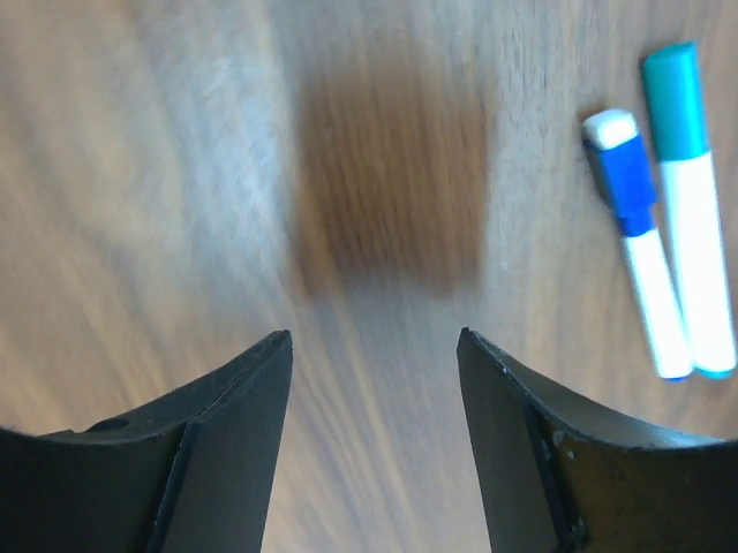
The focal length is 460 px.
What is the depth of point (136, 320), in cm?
17.3
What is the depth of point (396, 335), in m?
0.176
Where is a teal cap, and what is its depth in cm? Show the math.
Position in the image: (675, 98)
Edges: (666, 47), (682, 161)
Span in the image = √((682 − 666)² + (161 − 47)²) = 115 px
Real span ≈ 3.2 cm
Distance = focal length × real span / span in the image = 460 × 3.2 / 115 = 12.8 cm
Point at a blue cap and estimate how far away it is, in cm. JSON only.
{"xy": [623, 173], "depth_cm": 13.1}
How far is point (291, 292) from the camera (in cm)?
16.6
